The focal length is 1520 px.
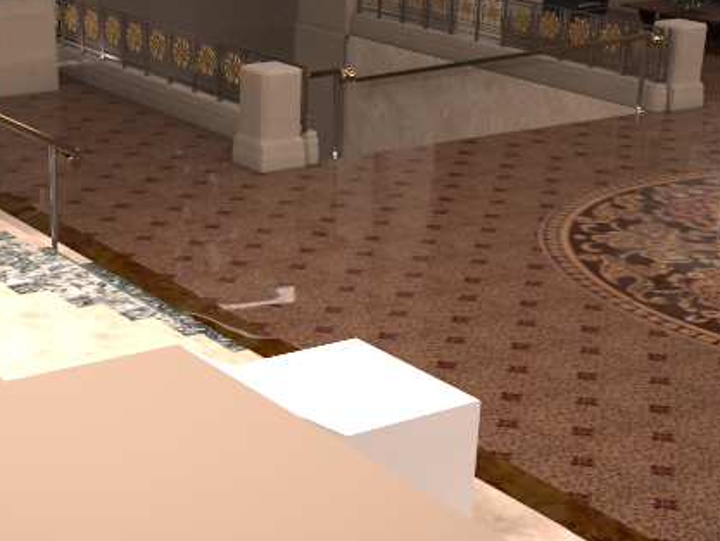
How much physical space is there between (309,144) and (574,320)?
404cm

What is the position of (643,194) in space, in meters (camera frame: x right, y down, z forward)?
(2.25, -0.59, 12.43)

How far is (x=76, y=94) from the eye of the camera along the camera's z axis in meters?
15.2

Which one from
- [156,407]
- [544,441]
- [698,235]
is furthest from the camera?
[698,235]

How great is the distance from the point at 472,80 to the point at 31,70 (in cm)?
502

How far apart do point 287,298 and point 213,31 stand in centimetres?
1750

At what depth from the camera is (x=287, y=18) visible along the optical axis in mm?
27365

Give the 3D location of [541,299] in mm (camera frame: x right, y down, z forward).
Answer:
(1150, 195, 9829)

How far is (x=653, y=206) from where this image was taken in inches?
476

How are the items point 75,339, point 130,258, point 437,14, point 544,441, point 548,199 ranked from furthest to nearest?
point 437,14 → point 548,199 → point 130,258 → point 544,441 → point 75,339

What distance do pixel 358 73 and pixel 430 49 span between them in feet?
4.56

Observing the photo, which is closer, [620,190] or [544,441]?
[544,441]

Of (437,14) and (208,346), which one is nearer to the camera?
(208,346)

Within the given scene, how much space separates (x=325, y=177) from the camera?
12.5 m

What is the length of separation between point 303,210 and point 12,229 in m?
2.55

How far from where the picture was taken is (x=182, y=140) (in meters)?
13.5

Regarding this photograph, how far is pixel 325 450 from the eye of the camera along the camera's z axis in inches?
205

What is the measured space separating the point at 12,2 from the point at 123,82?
50.9 inches

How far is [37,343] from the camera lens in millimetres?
6062

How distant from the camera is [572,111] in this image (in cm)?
1621

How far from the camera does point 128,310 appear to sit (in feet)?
26.2

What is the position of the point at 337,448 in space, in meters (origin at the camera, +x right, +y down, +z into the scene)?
(-0.08, 0.61, 5.23)

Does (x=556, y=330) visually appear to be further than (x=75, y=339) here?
Yes
